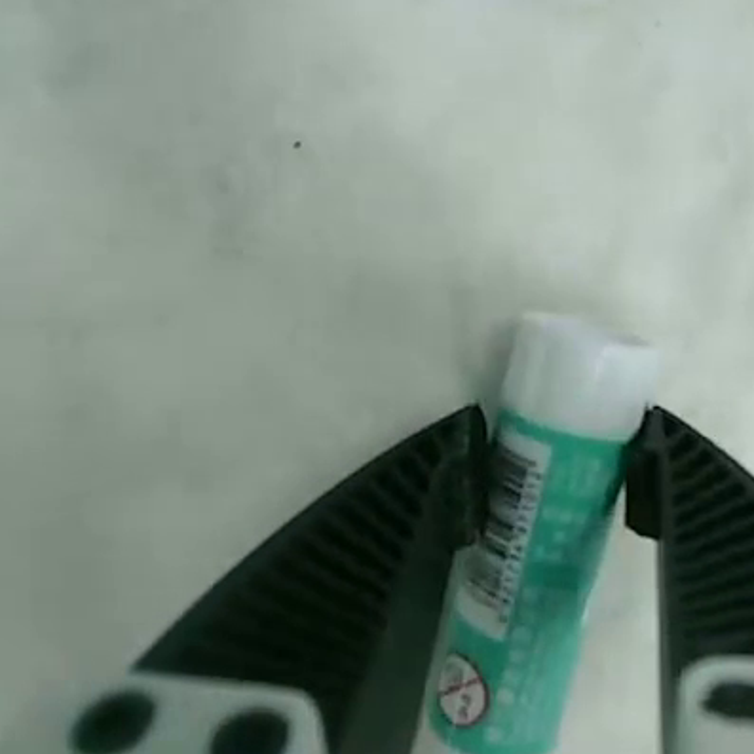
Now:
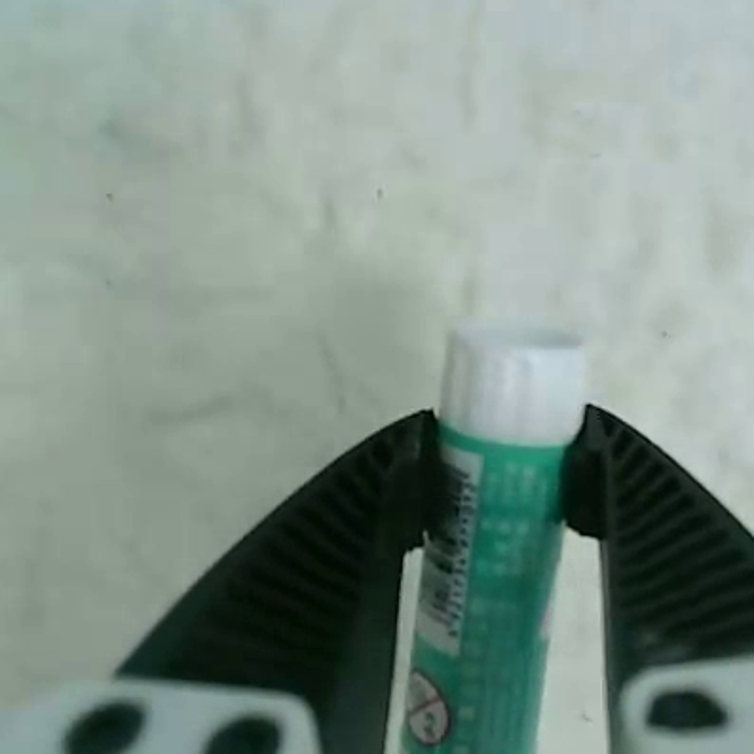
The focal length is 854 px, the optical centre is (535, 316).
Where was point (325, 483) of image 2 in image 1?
on the gripper
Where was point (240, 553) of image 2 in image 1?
on the gripper
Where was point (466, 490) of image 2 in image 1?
moved
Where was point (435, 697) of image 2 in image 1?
moved
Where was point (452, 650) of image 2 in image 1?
moved
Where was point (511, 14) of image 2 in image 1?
out of view
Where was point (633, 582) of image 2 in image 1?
on the gripper
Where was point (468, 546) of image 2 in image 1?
moved
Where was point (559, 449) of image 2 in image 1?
moved
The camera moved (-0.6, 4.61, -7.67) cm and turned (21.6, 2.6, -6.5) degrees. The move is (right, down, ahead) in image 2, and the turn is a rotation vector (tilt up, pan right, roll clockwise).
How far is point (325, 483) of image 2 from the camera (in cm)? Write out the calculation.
Match in image 1: it moves with the camera, so can't triangulate
Estimated depth ≈ 11.5 cm
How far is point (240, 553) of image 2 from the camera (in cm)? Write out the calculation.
Match in image 1: it moves with the camera, so can't triangulate
Estimated depth ≈ 10.1 cm
